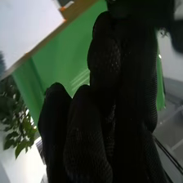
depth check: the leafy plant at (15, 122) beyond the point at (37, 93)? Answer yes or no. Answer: Yes.
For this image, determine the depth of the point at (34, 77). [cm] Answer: 132.5 centimetres.
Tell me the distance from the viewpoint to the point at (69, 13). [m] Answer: 0.298 metres.
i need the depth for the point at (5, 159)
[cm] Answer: 225.8 centimetres.
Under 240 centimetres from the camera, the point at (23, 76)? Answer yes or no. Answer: Yes.
